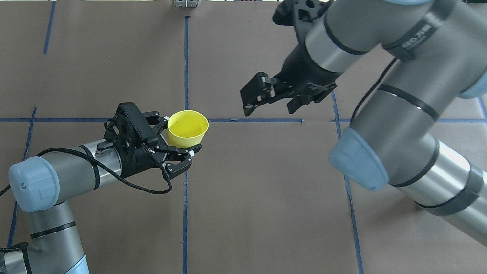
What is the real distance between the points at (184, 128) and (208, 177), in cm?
18.3
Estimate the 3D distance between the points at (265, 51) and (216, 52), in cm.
14.1
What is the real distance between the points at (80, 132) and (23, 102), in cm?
18.1
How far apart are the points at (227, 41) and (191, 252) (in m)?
0.598
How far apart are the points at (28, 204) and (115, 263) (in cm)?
34.3
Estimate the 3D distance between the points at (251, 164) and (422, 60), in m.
0.504
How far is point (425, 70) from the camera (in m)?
0.372
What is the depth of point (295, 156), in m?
0.862
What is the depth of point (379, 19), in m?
0.369
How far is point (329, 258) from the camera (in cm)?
77.6
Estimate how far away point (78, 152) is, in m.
0.520
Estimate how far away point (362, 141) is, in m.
0.398
